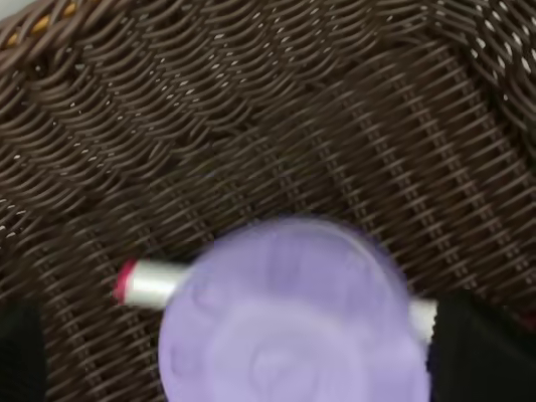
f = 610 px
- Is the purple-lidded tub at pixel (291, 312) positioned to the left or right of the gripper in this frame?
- Right!
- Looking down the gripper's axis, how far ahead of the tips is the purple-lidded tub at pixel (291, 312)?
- Looks like 47 mm.
